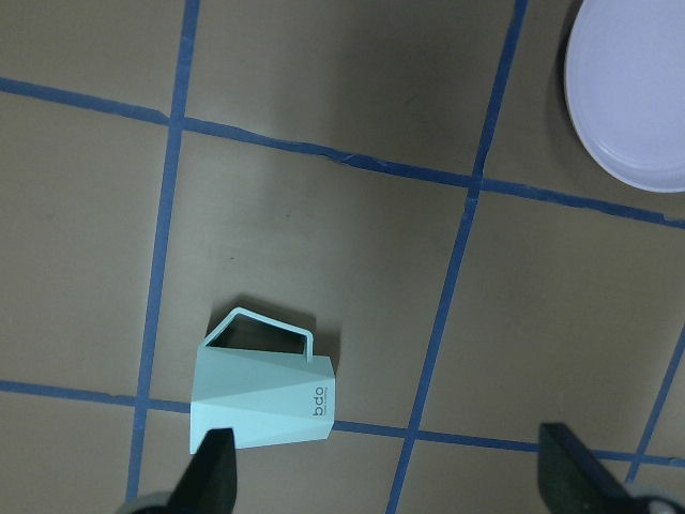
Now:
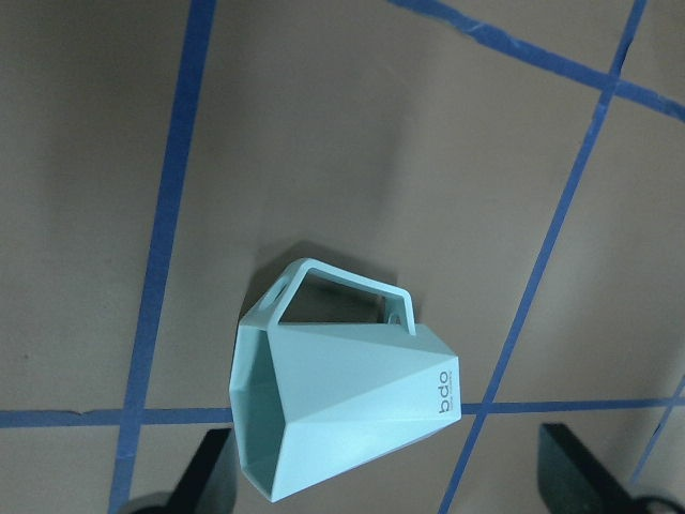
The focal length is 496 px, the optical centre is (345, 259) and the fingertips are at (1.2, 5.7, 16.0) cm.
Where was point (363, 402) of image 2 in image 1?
[249, 397]
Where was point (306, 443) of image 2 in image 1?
[207, 417]
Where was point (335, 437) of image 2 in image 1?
[229, 417]
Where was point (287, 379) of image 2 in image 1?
[199, 377]
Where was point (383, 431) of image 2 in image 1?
[266, 420]
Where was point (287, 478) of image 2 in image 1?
[197, 439]
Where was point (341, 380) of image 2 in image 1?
[237, 382]
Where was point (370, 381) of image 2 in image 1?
[257, 386]
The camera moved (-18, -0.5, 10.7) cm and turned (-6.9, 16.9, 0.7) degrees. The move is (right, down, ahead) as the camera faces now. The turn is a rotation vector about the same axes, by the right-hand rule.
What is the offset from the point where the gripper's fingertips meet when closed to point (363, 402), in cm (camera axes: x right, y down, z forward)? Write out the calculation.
In image 1: (249, 397)
Lens distortion: small
With the camera's turn undone = (249, 397) rotated by (6.9, -16.9, -0.7) degrees = (90, 347)
Disparity in x = 90 − 363 = -273 px
Pixels from centre = 90 − 345 = -255 px
Depth = (focal length × move right − pixels from centre × move ahead) / disparity = (496 × (-18) − (-255) × 10.7) / (-273) = (-8928 − (-2728.5)) / (-273) = -6199.5 / (-273) = 22.7 cm
Right of the camera = (x − centre x) × depth / focal length = (363 − 345) × 22.7 / 496 = 0.8 cm
Down from the camera = (y − centre y) × depth / focal length = (402 − 259) × 22.7 / 496 = 6.5 cm
From the fingertips = (right, down, depth) − fingertips = (0.8, 6.5, 22.7) − (1.2, 5.7, 16.0) = (-0.4, 0.8, 6.7) cm
Between the fingers? no
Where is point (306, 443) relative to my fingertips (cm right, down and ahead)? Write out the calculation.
In image 1: (207, 417)
Lens distortion: small
With the camera's turn undone = (207, 417) rotated by (6.9, -16.9, -0.7) degrees = (40, 373)
Disparity in x = 40 − 306 = -266 px
Pixels from centre = 40 − 345 = -305 px
Depth = (focal length × move right − pixels from centre × move ahead) / disparity = (496 × (-18) − (-305) × 10.7) / (-266) = (-8928 − (-3263.5)) / (-266) = -5664.5 / (-266) = 21.3 cm
Right of the camera = (x − centre x) × depth / focal length = (306 − 345) × 21.3 / 496 = -1.7 cm
Down from the camera = (y − centre y) × depth / focal length = (443 − 259) × 21.3 / 496 = 7.9 cm
From the fingertips = (right, down, depth) − fingertips = (-1.7, 7.9, 21.3) − (1.2, 5.7, 16.0) = (-2.9, 2.2, 5.3) cm
Between the fingers? no
